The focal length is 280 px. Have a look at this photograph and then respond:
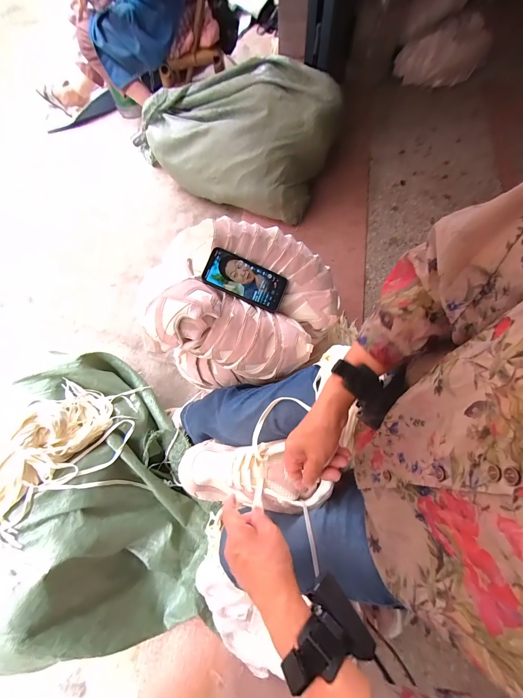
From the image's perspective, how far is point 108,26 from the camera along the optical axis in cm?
110.6

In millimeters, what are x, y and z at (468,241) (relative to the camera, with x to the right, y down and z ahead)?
(187, -97, 252)

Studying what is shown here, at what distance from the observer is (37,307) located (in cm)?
110.1

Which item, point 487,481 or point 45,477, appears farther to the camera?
point 45,477

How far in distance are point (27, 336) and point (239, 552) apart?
1.193 metres

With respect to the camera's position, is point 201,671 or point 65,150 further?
point 65,150

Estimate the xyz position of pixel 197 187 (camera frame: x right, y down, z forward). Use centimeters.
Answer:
(-26.7, -67.3, 116.4)

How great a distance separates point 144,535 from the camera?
695 millimetres

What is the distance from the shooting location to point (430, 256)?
0.934ft

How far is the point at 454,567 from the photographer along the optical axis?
0.799 feet

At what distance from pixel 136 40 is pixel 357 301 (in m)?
1.378

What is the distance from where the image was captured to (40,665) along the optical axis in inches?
21.17

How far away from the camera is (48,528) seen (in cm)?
57.3

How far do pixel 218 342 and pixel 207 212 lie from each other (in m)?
0.914

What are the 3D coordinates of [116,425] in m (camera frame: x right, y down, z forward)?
(-0.367, 0.193, 0.705)

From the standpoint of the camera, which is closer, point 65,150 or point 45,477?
point 45,477

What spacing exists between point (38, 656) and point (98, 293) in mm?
1028

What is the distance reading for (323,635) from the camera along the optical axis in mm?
242

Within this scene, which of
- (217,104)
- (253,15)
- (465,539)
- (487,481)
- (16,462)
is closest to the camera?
(487,481)

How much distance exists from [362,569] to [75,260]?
1263 millimetres

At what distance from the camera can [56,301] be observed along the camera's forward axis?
3.551 feet

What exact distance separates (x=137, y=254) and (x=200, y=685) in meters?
1.311

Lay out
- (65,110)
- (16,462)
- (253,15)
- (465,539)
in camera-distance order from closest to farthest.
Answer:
(465,539), (16,462), (65,110), (253,15)
